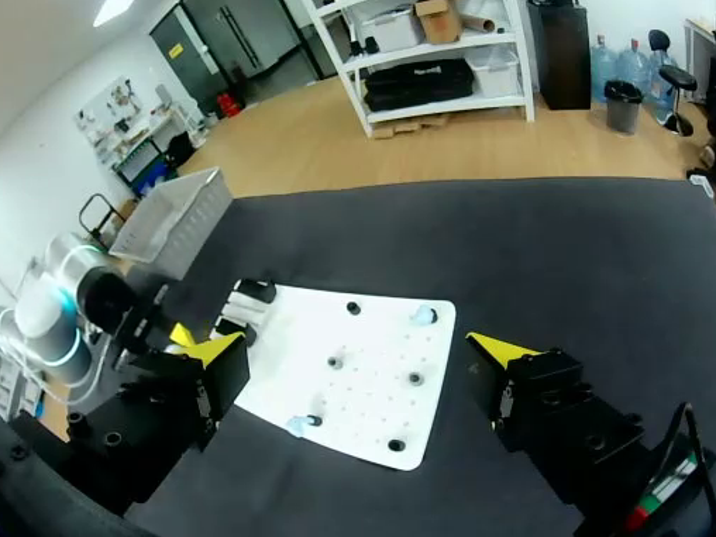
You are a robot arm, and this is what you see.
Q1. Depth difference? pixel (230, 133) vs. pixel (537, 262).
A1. 3.21 m

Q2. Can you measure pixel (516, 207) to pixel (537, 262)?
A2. 0.08 m

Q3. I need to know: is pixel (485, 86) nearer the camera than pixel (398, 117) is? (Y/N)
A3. Y

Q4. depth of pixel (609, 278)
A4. 0.21 m

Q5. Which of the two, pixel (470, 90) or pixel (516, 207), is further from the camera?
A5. Pixel (470, 90)

